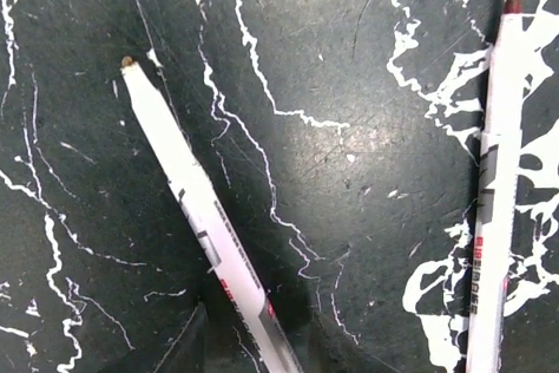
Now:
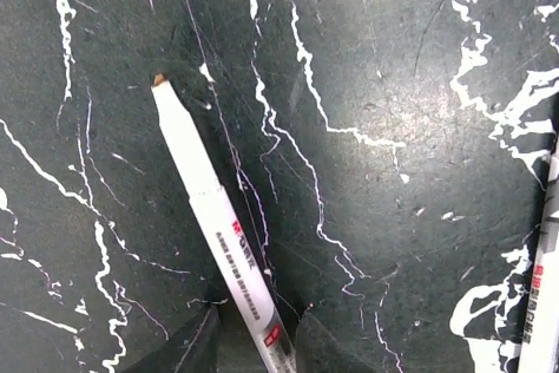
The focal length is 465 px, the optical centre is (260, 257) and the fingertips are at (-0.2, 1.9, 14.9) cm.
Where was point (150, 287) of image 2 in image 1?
[105, 282]
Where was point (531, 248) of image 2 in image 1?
[470, 222]
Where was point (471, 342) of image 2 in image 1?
[423, 319]
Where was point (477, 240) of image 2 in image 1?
[421, 216]
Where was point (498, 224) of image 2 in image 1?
[439, 200]
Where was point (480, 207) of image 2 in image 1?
[422, 184]
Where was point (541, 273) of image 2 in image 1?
[482, 244]
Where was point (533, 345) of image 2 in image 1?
[480, 316]
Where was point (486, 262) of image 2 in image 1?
[431, 238]
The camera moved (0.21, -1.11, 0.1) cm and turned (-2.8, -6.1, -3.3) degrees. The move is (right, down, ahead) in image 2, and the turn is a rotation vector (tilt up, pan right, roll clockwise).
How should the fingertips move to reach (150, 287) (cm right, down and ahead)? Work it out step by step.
Same point in image 1: (105, 282)
Lens distortion: small
Without the rotation = (105, 282) rotated by (2.8, 6.1, 3.3) degrees = (158, 252)
Shift in y = 252 - 287 = -35 px
Pixels from centre = 252 - 257 = -5 px
Depth = (focal length * move down - pixels from centre * move ahead) / shift = (465 * (-1.11) - (-5) * 0.1) / (-35) = (-516.15 - (-0.5)) / (-35) = -515.65 / (-35) = 14.7 cm
Right of the camera = (x - centre x) * depth / focal length = (150 - 260) * 14.7 / 465 = -3.5 cm
Down from the camera = (y - centre y) * depth / focal length = (287 - 257) * 14.7 / 465 = 0.9 cm
From the fingertips = (right, down, depth) - fingertips = (-3.5, 0.9, 14.7) - (-0.2, 1.9, 14.9) = (-3.3, -1.0, -0.2) cm
Between the fingers? maybe
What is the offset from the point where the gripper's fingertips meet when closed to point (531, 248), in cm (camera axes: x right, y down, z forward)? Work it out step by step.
Same point in image 1: (470, 222)
Lens distortion: small
Without the rotation = (470, 222) rotated by (2.8, 6.1, 3.3) degrees = (536, 211)
Shift in y = 211 - 248 = -37 px
Pixels from centre = 211 - 257 = -46 px
Depth = (focal length * move down - pixels from centre * move ahead) / shift = (465 * (-1.11) - (-46) * 0.1) / (-37) = (-516.15 - (-4.6)) / (-37) = -511.55 / (-37) = 13.8 cm
Right of the camera = (x - centre x) * depth / focal length = (531 - 260) * 13.8 / 465 = 8.0 cm
Down from the camera = (y - centre y) * depth / focal length = (248 - 257) * 13.8 / 465 = -0.3 cm
From the fingertips = (right, down, depth) - fingertips = (8.0, -0.3, 13.8) - (-0.2, 1.9, 14.9) = (8.2, -2.2, -1.1) cm
Between the fingers? no
